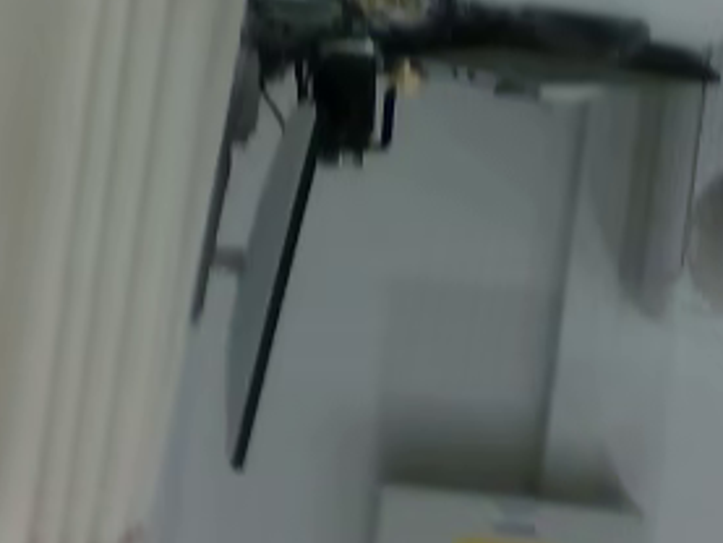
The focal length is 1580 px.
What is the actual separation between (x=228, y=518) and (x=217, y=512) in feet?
0.085

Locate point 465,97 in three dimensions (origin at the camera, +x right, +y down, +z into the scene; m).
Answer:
(0.224, -0.373, 3.391)

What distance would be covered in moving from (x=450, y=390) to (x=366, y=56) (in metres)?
1.242

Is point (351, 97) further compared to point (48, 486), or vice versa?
point (351, 97)

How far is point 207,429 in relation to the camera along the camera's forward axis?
3520 mm

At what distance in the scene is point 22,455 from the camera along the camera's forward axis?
30.99 inches

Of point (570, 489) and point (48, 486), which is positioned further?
point (570, 489)

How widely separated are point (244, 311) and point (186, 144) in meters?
1.030

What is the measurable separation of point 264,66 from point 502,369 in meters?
1.272

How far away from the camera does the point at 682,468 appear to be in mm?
3494

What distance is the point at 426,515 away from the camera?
3521 millimetres

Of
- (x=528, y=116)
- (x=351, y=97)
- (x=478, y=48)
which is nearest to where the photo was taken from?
(x=478, y=48)

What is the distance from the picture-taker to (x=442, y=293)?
11.354ft

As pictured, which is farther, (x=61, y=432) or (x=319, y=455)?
(x=319, y=455)

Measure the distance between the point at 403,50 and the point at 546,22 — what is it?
37.2 cm

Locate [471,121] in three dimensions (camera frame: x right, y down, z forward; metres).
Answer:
(0.236, -0.323, 3.398)

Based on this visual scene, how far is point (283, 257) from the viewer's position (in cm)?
172.5

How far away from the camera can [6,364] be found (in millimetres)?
775

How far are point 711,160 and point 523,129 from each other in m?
0.746

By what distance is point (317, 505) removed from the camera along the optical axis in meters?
3.533

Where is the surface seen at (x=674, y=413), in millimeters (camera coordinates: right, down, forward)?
(680, 309, 3477)

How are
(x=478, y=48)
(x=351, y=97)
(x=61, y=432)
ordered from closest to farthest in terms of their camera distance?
1. (x=61, y=432)
2. (x=478, y=48)
3. (x=351, y=97)

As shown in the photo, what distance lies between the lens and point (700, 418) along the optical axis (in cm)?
347.6
